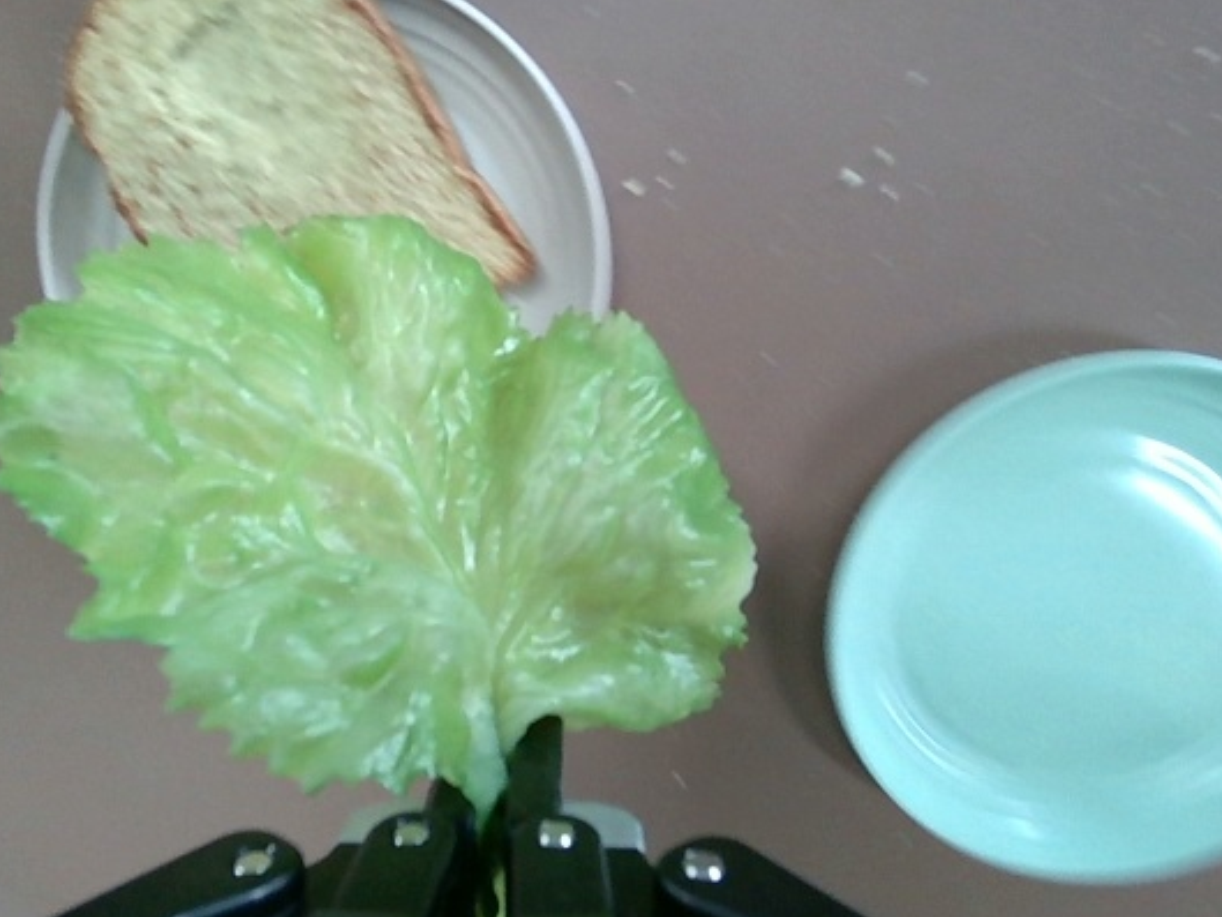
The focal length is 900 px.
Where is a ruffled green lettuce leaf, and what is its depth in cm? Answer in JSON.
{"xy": [407, 527], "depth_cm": 14.0}
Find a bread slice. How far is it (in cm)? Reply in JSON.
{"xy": [248, 93], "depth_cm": 28.5}
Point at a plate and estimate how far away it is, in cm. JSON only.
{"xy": [1063, 631], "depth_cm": 33.6}
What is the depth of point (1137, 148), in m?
0.303
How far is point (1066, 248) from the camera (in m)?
0.311
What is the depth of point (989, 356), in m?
0.320
